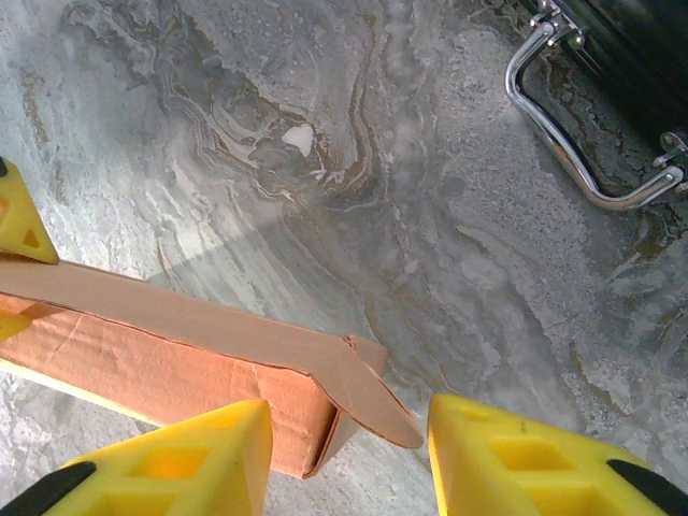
closest to lens, pixel x=427, y=407 or the box at x=161, y=366 - The box at x=161, y=366
estimated depth of pixel x=536, y=194 - 225 millimeters
true distance the box at x=161, y=366 to pixel x=165, y=122 - 202 millimeters
sensor-to-pixel x=47, y=349 distance - 140 millimeters
pixel x=165, y=122 depth (from camera) - 277 millimeters
